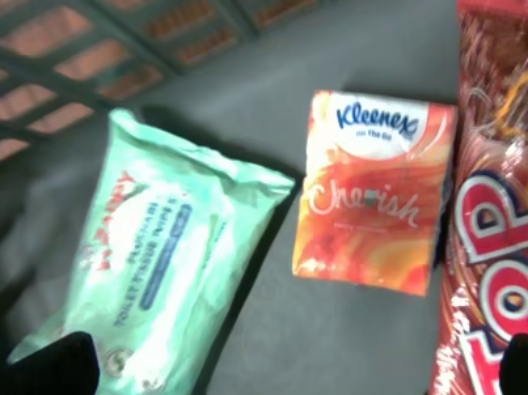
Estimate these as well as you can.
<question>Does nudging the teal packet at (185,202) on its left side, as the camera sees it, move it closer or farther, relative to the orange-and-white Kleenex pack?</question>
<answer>closer</answer>
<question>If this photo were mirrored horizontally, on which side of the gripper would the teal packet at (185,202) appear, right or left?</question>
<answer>right</answer>
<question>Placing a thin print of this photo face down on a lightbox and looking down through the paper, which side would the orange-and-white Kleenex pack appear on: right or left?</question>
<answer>left</answer>
